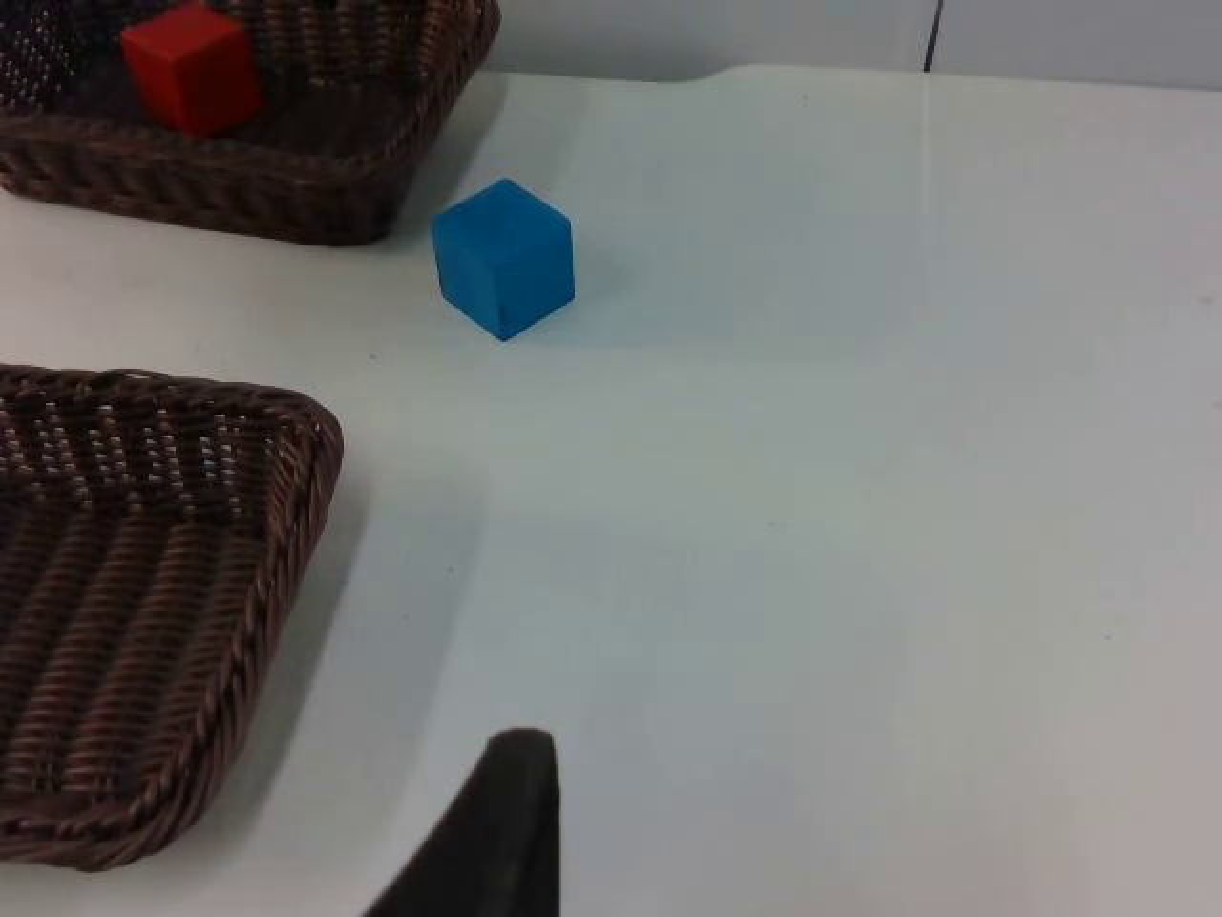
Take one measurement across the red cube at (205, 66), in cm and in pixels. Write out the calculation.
Physical size ≈ 6.9 cm
Endpoints: (141, 96), (253, 46)
Apparent size = √((253 − 141)² + (96 − 46)²) = 123 px
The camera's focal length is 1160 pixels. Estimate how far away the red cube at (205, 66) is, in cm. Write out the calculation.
Depth = focal length × physical size / apparent size = 1160 × 6.9 / 123 = 65.1 cm
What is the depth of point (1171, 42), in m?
0.693
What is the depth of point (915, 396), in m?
0.543
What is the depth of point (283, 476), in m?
0.458
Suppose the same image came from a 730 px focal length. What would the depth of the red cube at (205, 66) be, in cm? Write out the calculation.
Depth = focal length × physical size / apparent size = 730 × 6.9 / 123 = 41.0 cm
